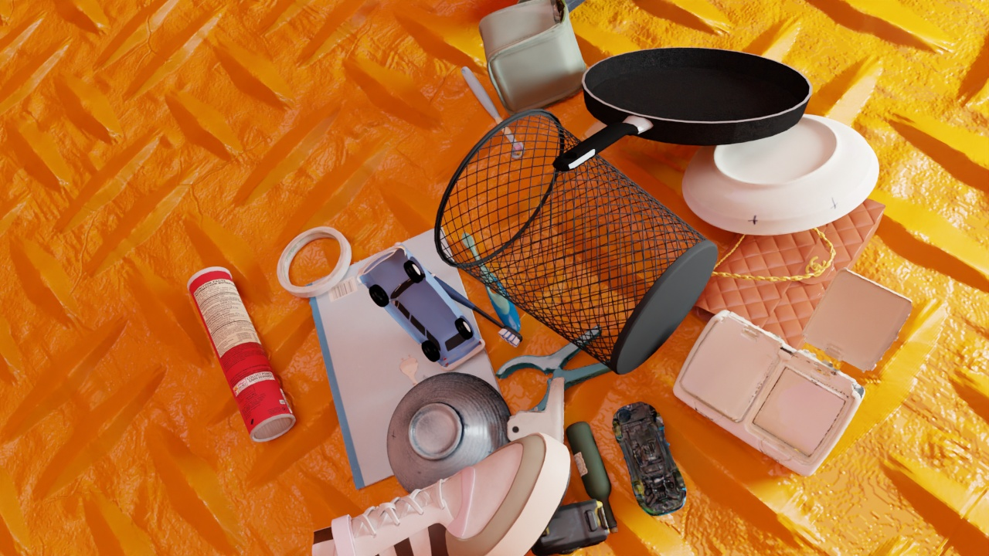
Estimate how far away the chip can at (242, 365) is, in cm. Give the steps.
Opposite edges: (203, 269), (277, 438)
Physical size across the line of sight ≈ 21.1 cm
Size in pixels = sqrt((277 - 203)^2 + (438 - 269)^2) = 184 px
Focal length ≈ 710 px
Distance from the camera = focal length * physical size / size in pixels = 710 * 21.1 / 184 = 81.4 cm
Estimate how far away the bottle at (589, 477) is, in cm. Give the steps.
Opposite edges: (574, 422), (614, 532)
Physical size across the line of sight ≈ 11.1 cm
Size in pixels = sqrt((614 - 574)^2 + (532 - 422)^2) = 117 px
Distance from the camera = focal length * physical size / size in pixels = 710 * 11.1 / 117 = 67.4 cm
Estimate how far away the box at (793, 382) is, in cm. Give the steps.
Opposite edges: (844, 268), (741, 440)
Physical size across the line of sight ≈ 17.5 cm
Size in pixels = sqrt((844 - 741)^2 + (440 - 268)^2) = 200 px
Distance from the camera = focal length * physical size / size in pixels = 710 * 17.5 / 200 = 62.1 cm
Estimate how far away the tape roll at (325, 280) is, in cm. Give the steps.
Opposite edges: (277, 262), (350, 262)
Physical size across the line of sight ≈ 8.7 cm
Size in pixels = 350 - 277 = 73 px
Distance from the camera = focal length * physical size / size in pixels = 710 * 8.7 / 73 = 84.6 cm
